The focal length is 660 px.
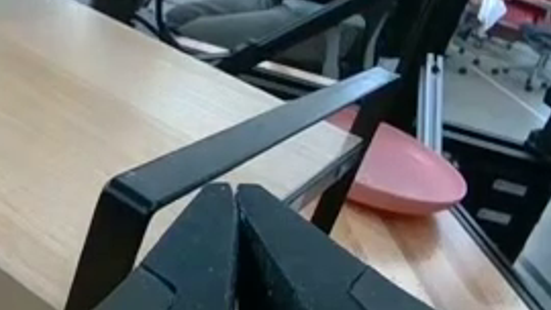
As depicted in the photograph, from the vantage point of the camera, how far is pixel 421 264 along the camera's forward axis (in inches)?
21.59

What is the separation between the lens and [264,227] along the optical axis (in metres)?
0.09

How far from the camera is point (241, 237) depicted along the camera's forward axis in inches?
3.45

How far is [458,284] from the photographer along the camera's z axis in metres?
0.54

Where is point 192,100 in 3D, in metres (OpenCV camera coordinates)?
(-0.036, -0.023, 0.282)

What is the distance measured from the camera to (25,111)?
214 millimetres

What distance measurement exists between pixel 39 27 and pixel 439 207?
424 mm

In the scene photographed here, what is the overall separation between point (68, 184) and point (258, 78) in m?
0.64

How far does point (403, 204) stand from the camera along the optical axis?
60.6 centimetres

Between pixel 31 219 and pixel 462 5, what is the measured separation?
75.1 cm

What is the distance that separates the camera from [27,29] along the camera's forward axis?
0.954 ft

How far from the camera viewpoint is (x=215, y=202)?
9.5 cm

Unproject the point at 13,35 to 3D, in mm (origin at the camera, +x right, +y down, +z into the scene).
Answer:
(-115, -52, 275)

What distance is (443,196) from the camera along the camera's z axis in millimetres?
639

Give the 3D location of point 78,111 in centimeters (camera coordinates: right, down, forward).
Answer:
(-7.1, -1.6, 23.0)

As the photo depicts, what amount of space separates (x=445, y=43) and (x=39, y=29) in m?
0.65

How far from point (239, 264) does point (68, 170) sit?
0.12 metres
